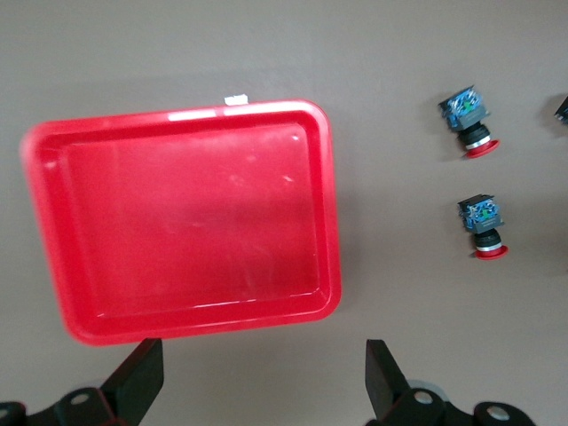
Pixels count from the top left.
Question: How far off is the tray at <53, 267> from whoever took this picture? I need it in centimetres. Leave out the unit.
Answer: 39.2

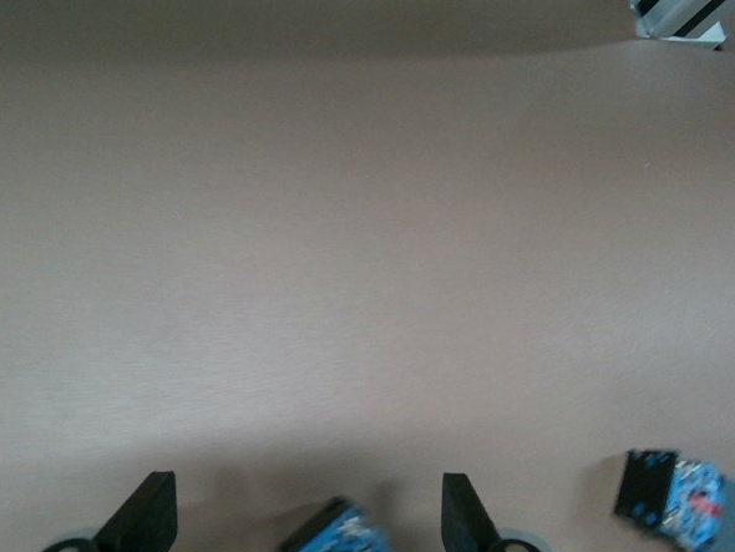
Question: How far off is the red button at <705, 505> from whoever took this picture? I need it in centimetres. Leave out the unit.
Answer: 20.5

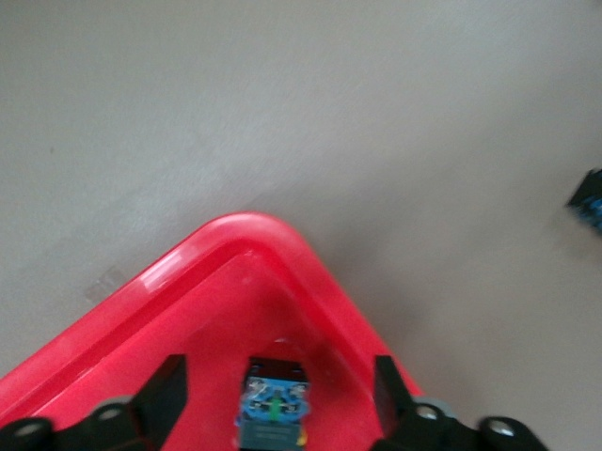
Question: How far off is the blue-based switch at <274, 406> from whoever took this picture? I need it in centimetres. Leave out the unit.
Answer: 19.5

